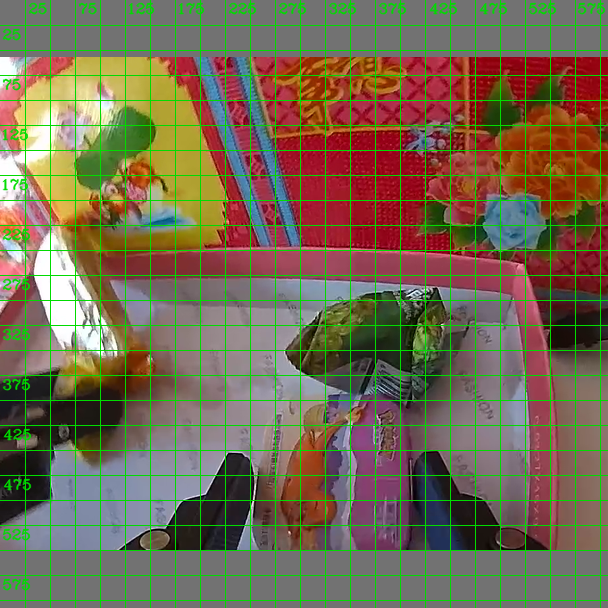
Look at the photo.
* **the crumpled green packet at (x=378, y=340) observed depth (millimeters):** 123
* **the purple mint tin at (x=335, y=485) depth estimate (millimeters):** 108
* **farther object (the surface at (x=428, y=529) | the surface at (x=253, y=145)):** surface at (x=253, y=145)
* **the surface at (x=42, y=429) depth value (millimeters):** 123
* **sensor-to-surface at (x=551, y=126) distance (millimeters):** 98
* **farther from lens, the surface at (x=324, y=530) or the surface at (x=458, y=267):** surface at (x=458, y=267)
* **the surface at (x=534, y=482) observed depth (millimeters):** 93
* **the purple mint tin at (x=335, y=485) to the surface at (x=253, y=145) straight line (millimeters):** 115
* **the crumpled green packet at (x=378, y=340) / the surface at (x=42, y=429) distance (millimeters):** 126
